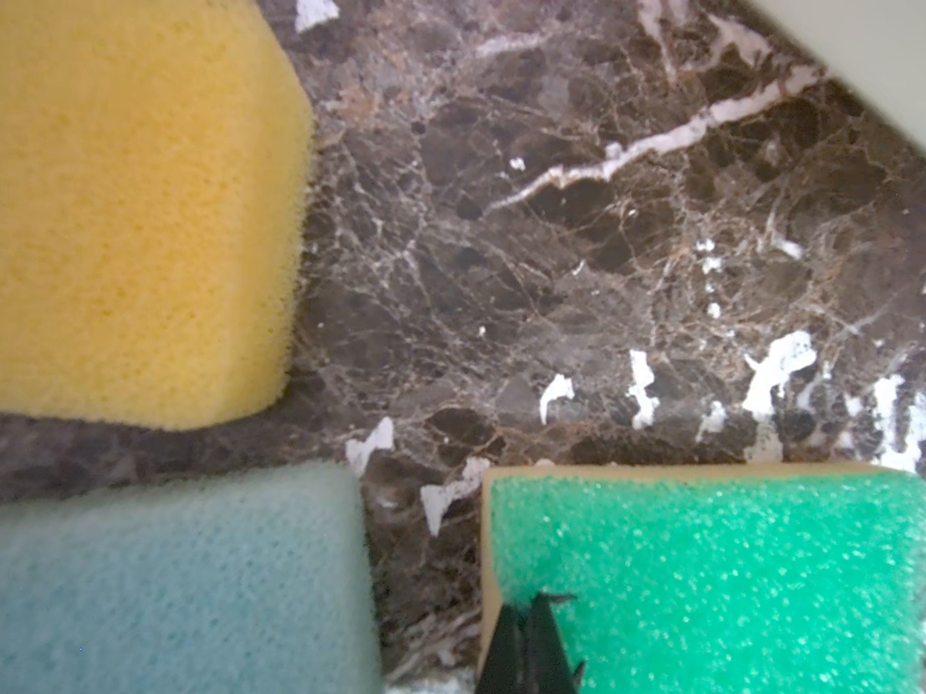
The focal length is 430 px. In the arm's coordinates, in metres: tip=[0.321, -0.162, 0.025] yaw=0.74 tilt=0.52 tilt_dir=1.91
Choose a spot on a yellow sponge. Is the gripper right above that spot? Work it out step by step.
Yellow sponge: pixel (120, 123)
Going straight down, the gripper lands at: (511, 591)
Error right in the picture ≈ -0.068 m
Error up in the picture ≈ 0.089 m
Picture right, in the arm's axes = (cos(yaw), sin(yaw)) = (cos(0.74), sin(0.74)) = (0.738, 0.674)
Picture up, in the arm's axes = (-sin(yaw), cos(yaw)) = (-0.674, 0.738)
Move = error right × picture right + error up × picture up = -0.068 × (0.738, 0.674) + 0.089 × (-0.674, 0.738) = (-0.110, 0.020) m
Goal = tip + move = (0.321, -0.162) + (-0.110, 0.020) = (0.211, -0.142) m
Distance to move = √((-0.110)² + 0.020²) = 0.112 m
Lined up (within 0.02 m)? 0.112 ≥ 0.02, so no
